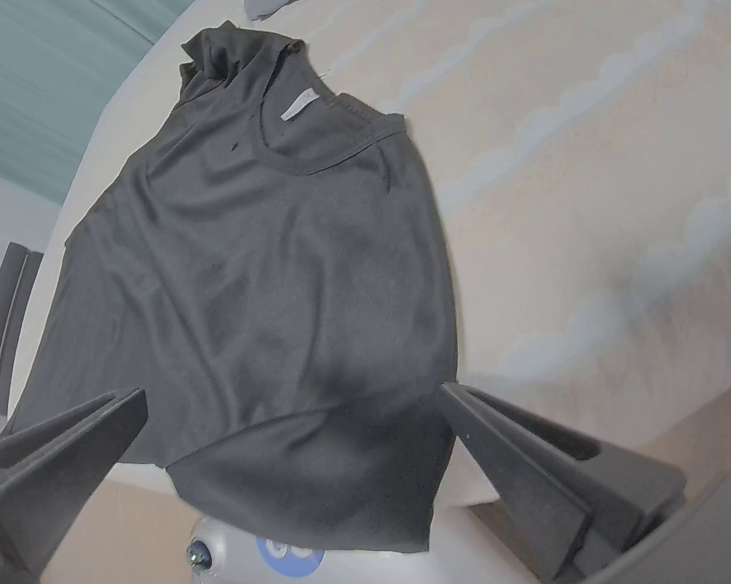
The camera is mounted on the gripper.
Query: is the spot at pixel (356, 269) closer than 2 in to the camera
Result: Nope
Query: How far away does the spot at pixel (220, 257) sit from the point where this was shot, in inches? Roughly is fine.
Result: 8
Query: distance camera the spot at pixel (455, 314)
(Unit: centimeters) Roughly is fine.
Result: 13
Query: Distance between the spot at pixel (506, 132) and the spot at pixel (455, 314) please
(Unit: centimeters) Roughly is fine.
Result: 9
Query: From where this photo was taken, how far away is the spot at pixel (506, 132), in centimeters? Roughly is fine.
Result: 13
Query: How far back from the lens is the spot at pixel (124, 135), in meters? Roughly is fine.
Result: 0.49
